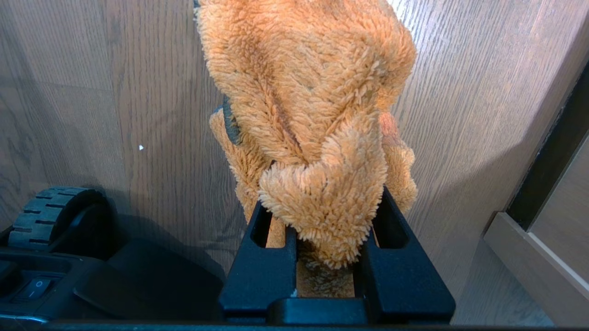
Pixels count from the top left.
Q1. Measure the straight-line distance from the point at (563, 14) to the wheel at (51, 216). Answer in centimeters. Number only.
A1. 64.5

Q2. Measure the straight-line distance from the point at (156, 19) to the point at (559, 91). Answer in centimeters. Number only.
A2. 49.3

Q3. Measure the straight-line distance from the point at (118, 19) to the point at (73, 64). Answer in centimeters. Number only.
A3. 8.6

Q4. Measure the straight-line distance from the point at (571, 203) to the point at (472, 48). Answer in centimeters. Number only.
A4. 22.1

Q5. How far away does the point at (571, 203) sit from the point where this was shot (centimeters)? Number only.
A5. 35.2

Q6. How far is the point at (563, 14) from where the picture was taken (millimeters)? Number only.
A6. 331

